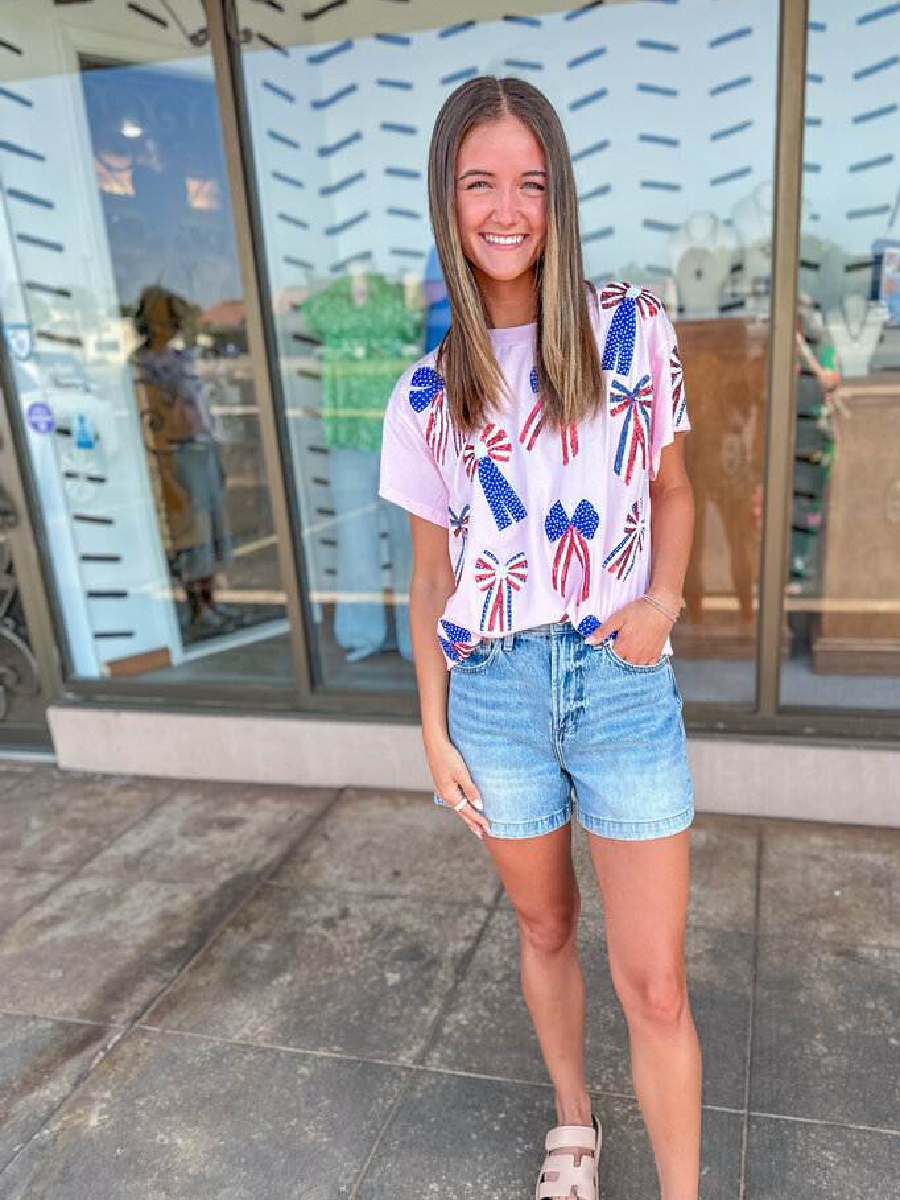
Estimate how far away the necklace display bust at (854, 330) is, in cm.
324.4
